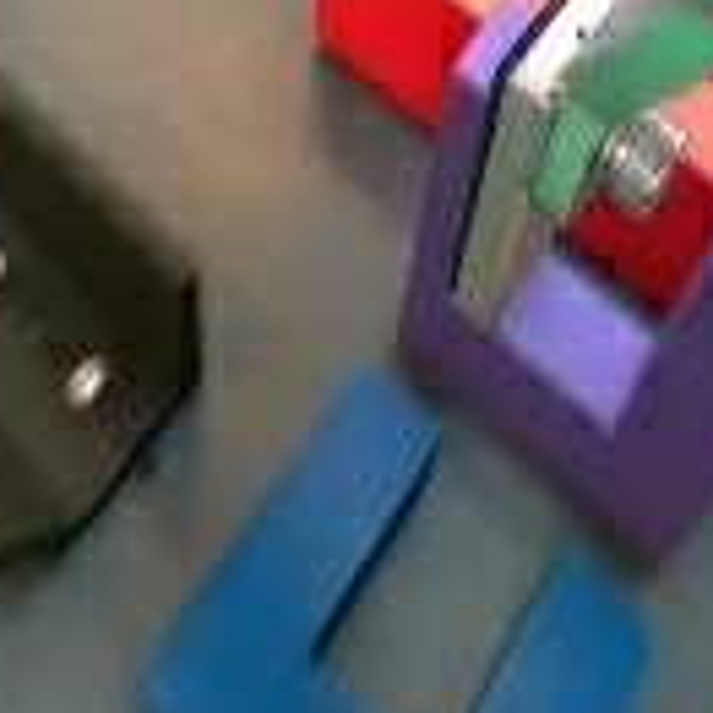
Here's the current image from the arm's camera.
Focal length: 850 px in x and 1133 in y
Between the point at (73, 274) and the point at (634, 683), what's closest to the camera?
the point at (634, 683)

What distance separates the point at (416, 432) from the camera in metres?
0.255 m

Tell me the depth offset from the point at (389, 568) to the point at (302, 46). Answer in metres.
0.082 m

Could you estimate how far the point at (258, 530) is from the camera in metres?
0.238 m

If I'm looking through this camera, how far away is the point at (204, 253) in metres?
0.307 m

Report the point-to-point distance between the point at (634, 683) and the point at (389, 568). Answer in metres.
0.072 m

